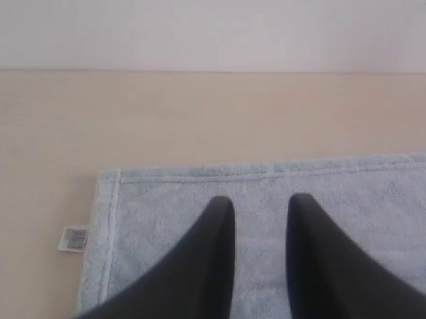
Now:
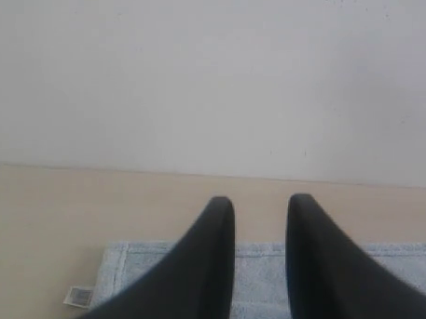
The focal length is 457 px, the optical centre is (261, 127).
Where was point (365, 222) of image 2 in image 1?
[374, 126]
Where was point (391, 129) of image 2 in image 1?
[410, 13]
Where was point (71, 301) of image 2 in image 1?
[66, 246]
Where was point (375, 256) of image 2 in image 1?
[382, 170]
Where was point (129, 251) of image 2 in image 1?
[121, 181]
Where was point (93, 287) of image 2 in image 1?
[88, 227]
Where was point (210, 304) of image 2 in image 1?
on the gripper
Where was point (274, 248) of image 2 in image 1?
[276, 169]
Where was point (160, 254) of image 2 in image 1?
[155, 182]
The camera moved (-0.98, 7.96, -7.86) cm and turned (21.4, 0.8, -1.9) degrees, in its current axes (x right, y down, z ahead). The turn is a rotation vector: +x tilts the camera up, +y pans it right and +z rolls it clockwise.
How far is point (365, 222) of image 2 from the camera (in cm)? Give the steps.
Match in image 1: (374, 126)
Lens distortion: small
Corrected for the turn = (374, 126) rotated by (-21.4, -0.8, 1.9) degrees = (372, 309)
Shift in y = 309 − 222 = 87 px
Pixels from centre = 309 − 127 = 182 px
Depth = (focal length × move down − pixels from centre × move ahead) ÷ shift = (457 × 7.96 − 182 × (-7.86)) ÷ 87 = (3637.72 − (-1430.52)) ÷ 87 = 5068.24 ÷ 87 = 58.3 cm
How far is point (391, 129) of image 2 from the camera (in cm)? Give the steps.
Match in image 1: (410, 13)
Lens distortion: small
Corrected for the turn = (410, 13) rotated by (-21.4, -0.8, 1.9) degrees = (401, 191)
Shift in y = 191 − 129 = 62 px
Pixels from centre = 191 − 127 = 64 px
Depth = (focal length × move down − pixels from centre × move ahead) ÷ shift = (457 × 7.96 − 64 × (-7.86)) ÷ 62 = (3637.72 − (-503.04)) ÷ 62 = 4140.76 ÷ 62 = 66.8 cm
